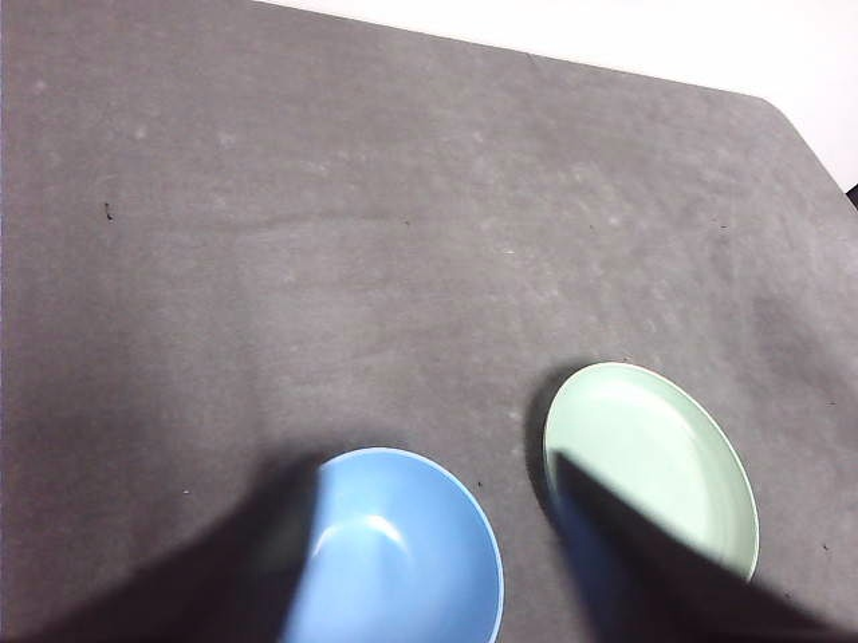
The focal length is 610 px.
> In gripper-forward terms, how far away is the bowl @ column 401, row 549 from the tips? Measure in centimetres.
About 20.6 centimetres.
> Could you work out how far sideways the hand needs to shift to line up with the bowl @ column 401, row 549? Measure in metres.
0.025 metres left, approximately.
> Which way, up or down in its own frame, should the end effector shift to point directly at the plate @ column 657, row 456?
Move the gripper down.
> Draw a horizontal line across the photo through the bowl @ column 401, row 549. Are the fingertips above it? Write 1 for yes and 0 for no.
1.
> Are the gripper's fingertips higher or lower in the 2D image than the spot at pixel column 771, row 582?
The gripper's fingertips are higher in the 2D image.
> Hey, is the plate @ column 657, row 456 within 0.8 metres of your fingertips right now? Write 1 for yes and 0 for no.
1
